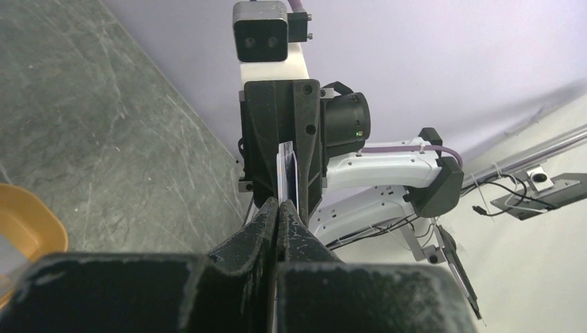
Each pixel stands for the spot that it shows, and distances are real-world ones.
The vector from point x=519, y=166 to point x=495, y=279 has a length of 761 mm.
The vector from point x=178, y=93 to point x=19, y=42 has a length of 305 mm.
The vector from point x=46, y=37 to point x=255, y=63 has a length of 424 mm.
